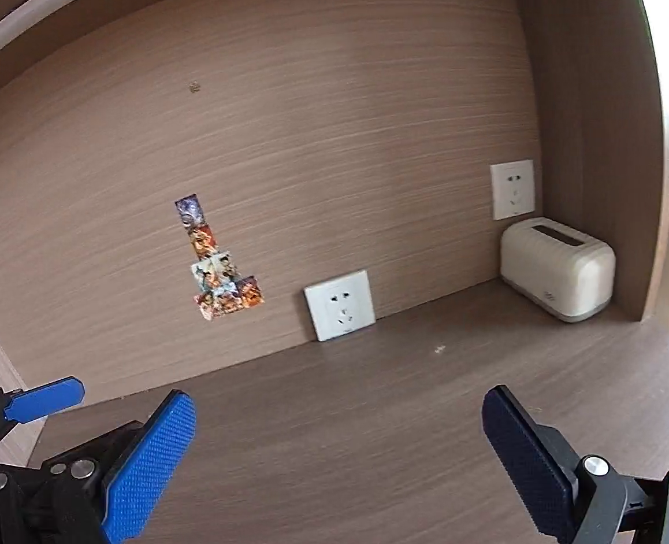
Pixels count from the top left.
> Which one is farther, camera-wise: pixel <385, 489> or pixel <178, 101>?
pixel <178, 101>
> which is deeper pixel <168, 133> or pixel <482, 332>
pixel <482, 332>
> Give the depth of pixel <169, 500> relative to the camera. (Unit: inches)
approximately 11.0 inches
> depth from camera for pixel <100, 102>
(Unit: inches)
approximately 12.4 inches
